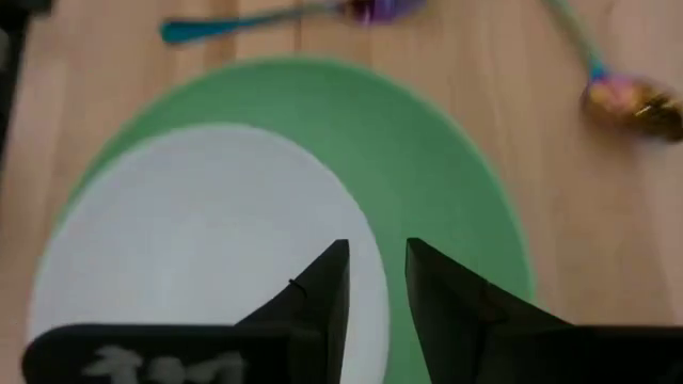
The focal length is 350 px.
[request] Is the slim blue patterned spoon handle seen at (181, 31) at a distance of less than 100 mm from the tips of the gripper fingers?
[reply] No
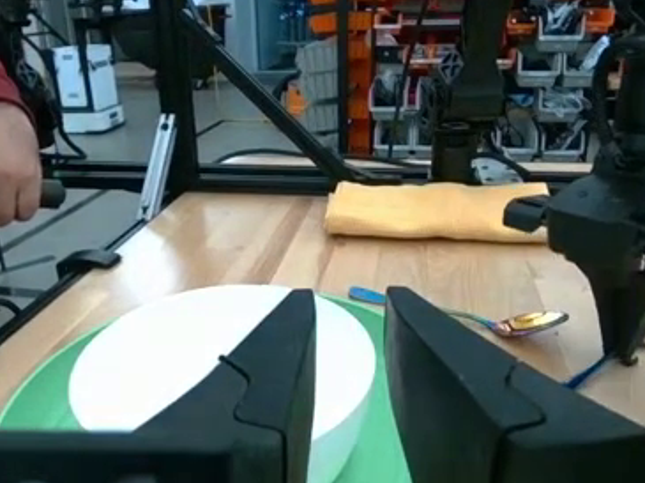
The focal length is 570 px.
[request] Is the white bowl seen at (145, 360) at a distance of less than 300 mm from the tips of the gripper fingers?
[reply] Yes
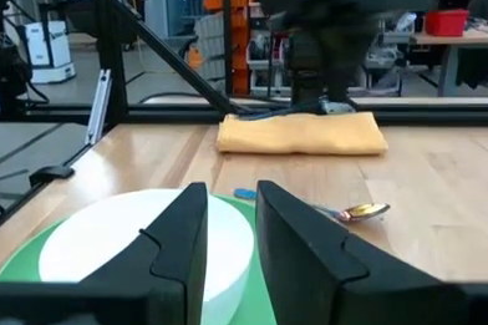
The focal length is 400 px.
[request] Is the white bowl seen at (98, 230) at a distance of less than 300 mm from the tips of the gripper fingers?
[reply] Yes
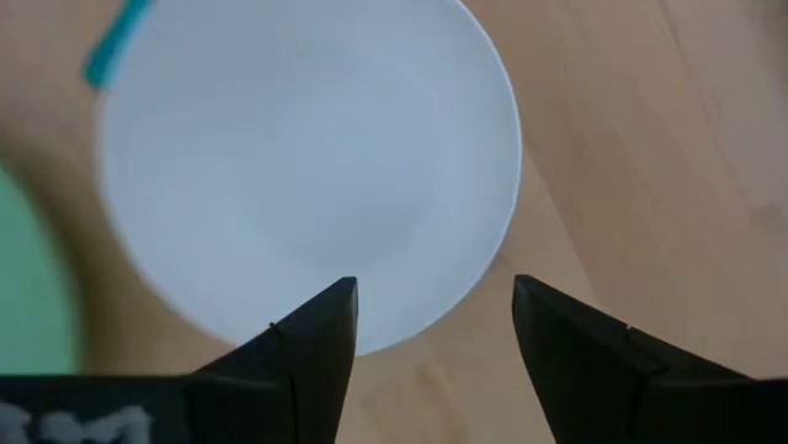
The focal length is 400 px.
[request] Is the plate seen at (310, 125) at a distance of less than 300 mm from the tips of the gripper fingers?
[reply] Yes
